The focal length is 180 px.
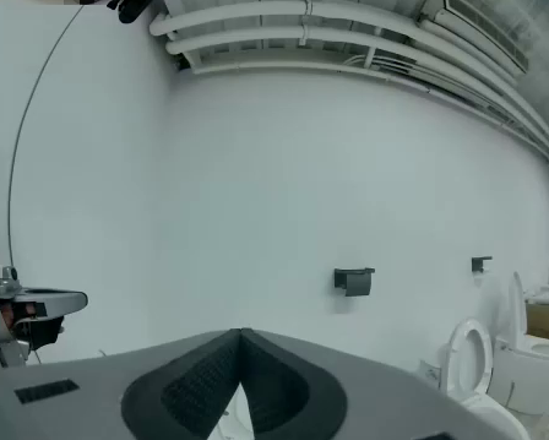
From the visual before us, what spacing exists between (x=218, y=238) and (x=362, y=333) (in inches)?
37.79

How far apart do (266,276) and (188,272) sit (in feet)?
1.422

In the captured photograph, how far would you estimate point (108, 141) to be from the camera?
63.2cm

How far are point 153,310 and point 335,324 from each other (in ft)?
3.375

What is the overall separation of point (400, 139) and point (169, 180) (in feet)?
5.169

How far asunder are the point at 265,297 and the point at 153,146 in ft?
3.810

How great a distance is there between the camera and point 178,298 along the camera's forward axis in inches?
34.50

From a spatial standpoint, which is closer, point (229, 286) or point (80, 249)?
point (80, 249)

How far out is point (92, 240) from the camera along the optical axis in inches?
20.93

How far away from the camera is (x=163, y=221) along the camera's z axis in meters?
0.969

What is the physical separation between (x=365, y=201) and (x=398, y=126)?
708 mm

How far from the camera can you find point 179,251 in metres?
0.935

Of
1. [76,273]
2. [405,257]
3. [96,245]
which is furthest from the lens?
[405,257]

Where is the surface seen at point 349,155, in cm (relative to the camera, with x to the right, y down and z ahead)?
(47.1, -40.2, 112.0)

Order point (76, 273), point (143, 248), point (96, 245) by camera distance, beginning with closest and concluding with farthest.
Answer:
point (76, 273), point (96, 245), point (143, 248)

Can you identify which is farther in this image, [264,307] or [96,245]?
[264,307]

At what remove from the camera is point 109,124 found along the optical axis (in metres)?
0.630

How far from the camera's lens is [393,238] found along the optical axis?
1.020 metres

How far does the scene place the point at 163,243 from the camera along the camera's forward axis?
3.085 ft

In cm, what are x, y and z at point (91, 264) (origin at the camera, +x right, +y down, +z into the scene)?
(-72.7, 16.5, 50.9)

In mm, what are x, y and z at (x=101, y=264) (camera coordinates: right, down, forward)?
(-728, 176, 561)

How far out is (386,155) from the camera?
1140mm

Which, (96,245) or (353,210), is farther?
(353,210)
